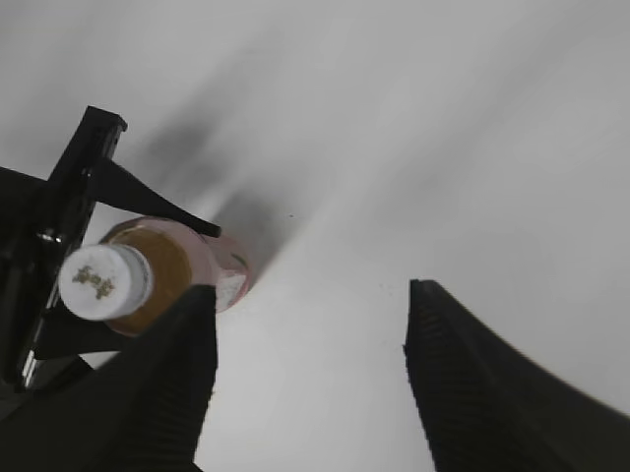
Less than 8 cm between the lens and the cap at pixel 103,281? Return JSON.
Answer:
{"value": false}
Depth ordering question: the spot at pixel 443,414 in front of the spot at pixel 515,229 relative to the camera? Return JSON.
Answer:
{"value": true}
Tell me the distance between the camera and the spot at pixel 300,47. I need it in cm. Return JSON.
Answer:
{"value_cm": 41.8}
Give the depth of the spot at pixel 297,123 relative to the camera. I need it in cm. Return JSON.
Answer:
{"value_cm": 41.3}
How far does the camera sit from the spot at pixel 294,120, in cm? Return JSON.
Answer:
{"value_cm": 41.4}
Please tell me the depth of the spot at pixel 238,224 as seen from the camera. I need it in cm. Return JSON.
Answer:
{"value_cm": 41.0}
